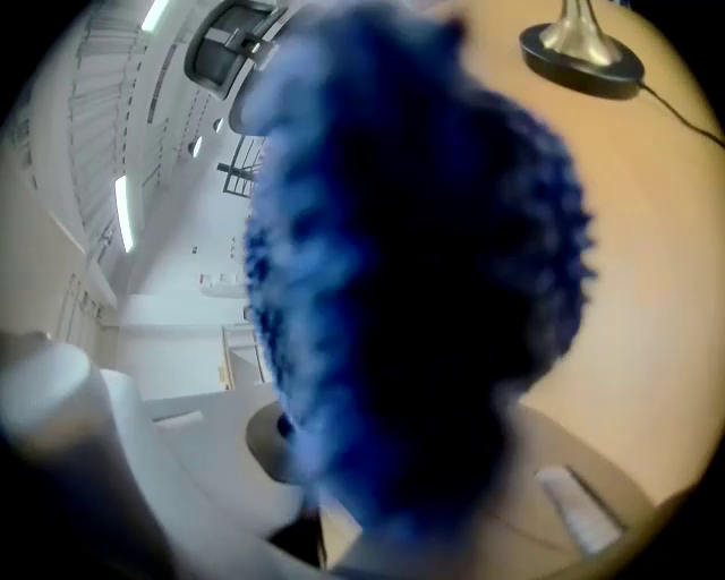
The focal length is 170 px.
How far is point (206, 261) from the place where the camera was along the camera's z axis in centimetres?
280.7

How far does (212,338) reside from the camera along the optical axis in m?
2.341

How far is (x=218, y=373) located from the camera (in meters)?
2.116

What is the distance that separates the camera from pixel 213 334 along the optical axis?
2384mm

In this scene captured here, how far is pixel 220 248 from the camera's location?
3148 mm
